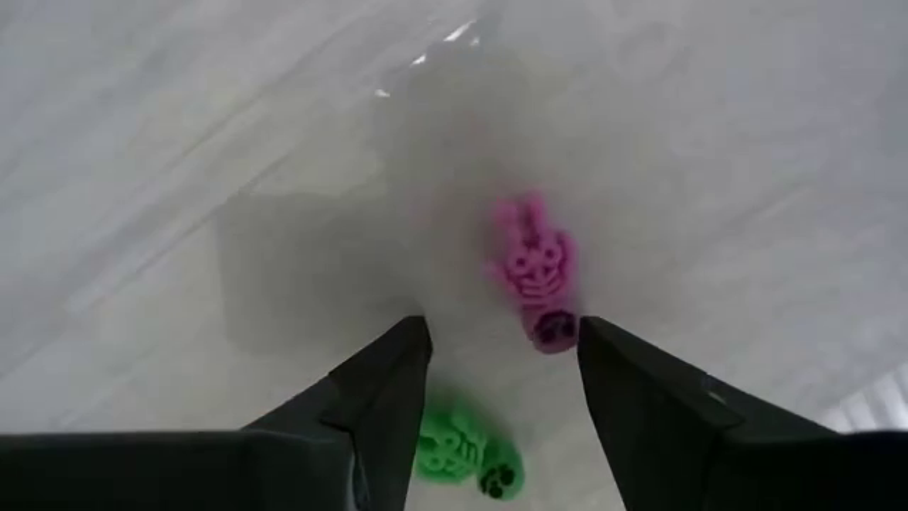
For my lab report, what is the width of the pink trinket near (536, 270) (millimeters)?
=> ~17 mm
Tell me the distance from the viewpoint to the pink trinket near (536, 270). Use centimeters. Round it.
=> ~10 cm
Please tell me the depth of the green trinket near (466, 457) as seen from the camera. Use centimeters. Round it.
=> ~11 cm
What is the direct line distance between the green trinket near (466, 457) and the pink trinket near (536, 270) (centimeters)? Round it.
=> ~5 cm
